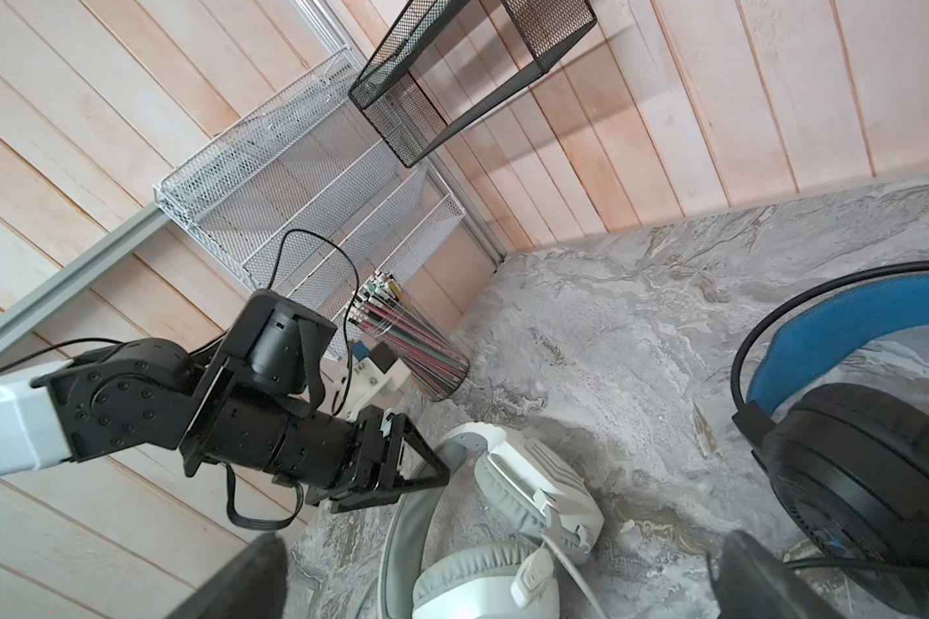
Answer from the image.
Input: Sweeping the white headphones at (x=467, y=617) closer to the black headset at (x=880, y=484): fingers go on which side of the white headphones at (x=467, y=617), right or left, in the camera view?
Output: left
Input: If the arm must stay on the far side of the white headphones at (x=467, y=617) from the black headset at (x=880, y=484), which side of the white headphones at (x=467, y=617) should it be on, right or left?
Output: left
